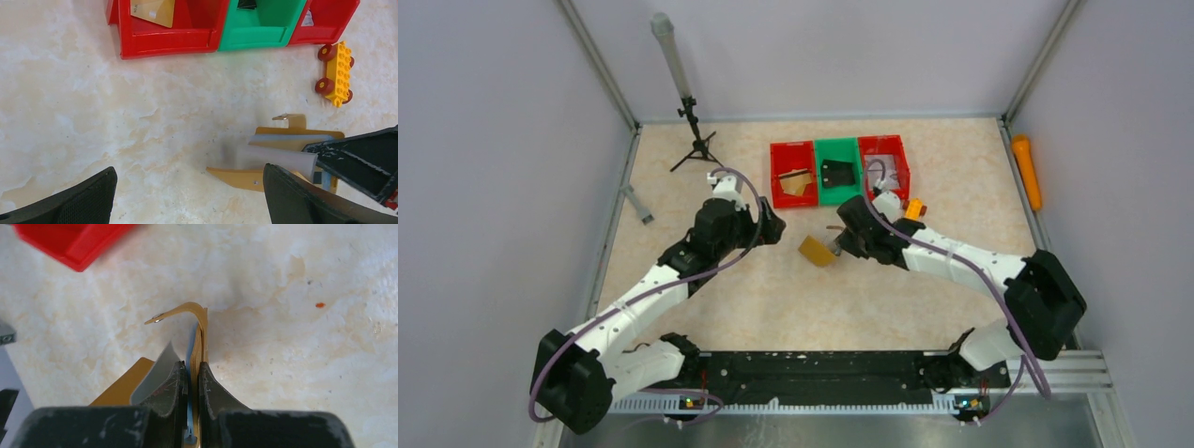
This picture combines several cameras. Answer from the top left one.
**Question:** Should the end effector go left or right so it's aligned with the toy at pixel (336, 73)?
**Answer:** right

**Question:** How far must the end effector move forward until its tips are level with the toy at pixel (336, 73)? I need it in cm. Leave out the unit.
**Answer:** 26.7

